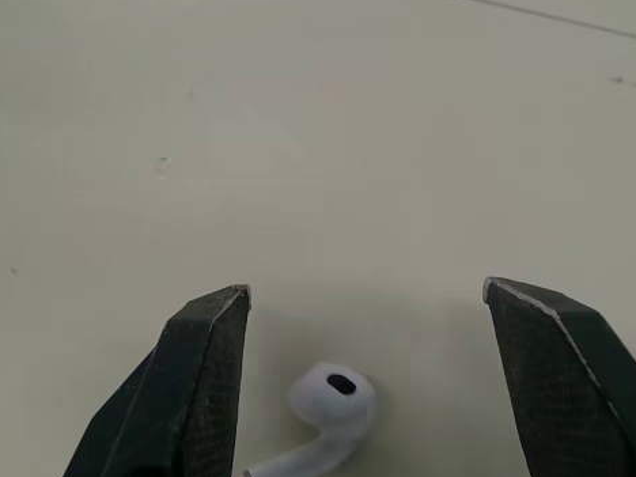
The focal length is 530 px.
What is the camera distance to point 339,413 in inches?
4.34

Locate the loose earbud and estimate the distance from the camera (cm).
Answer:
(320, 424), 10.9 cm

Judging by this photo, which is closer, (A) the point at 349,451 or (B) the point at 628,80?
(A) the point at 349,451

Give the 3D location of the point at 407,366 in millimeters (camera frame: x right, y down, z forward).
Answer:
(19, 28, 114)

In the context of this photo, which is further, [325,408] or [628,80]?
[628,80]

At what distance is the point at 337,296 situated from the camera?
0.404ft

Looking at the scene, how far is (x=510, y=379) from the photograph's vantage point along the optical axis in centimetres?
9.3

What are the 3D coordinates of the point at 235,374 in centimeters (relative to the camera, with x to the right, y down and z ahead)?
(-1.5, 2.5, 9.6)

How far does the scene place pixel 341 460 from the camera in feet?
0.349

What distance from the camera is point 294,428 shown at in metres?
0.109

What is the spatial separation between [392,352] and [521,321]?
3.6 centimetres

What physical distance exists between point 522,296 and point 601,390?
0.087 feet

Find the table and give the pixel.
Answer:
[431, 82]

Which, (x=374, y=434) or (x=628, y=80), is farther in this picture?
(x=628, y=80)

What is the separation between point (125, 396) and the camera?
6.6 centimetres

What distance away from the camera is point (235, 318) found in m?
0.100

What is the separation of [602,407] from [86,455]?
61mm

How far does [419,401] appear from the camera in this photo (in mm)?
110

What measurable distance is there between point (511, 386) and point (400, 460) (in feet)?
0.093
